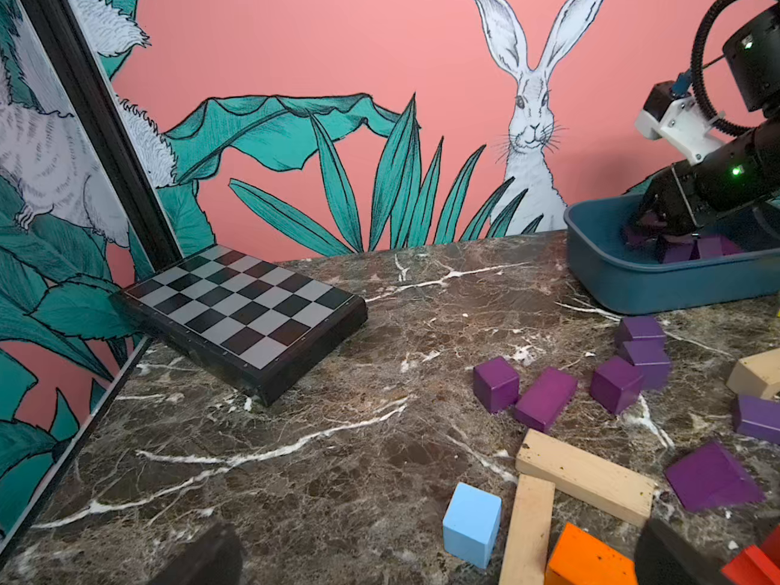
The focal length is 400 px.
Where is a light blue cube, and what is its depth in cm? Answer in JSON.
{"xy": [471, 525], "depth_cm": 24.1}
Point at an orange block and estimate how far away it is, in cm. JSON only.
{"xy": [593, 581], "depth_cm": 21.5}
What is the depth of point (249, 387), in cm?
36.7
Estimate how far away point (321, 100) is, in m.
0.52
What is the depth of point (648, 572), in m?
0.09
